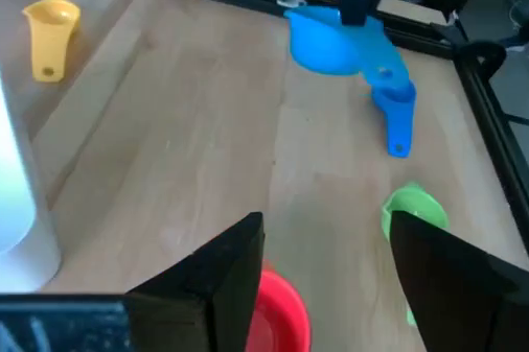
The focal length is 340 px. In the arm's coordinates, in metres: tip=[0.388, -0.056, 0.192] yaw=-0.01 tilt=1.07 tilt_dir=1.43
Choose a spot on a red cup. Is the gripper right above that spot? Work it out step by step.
Red cup: pixel (283, 311)
Where the gripper would land: below the picture
Gap right in the picture ~ 0.016 m
Gap up in the picture ~ 0.018 m
Picture right, in the arm's axes = (cos(yaw), sin(yaw)) = (cos(-0.01), sin(-0.01)) = (1.000, -0.010)
Picture up, in the arm's axes = (-sin(yaw), cos(yaw)) = (0.010, 1.000)
Move = gap right * picture right + gap up * picture up = 0.016 * (1.000, -0.010) + 0.018 * (0.010, 1.000) = (0.016, 0.018) m
Target = tip + move = (0.388, -0.056) + (0.016, 0.018) = (0.404, -0.038) m
Distance to move = sqrt(0.016**2 + 0.018**2) = 0.024 m
Lined up (within 0.02 m)? 0.024 >= 0.02, so no
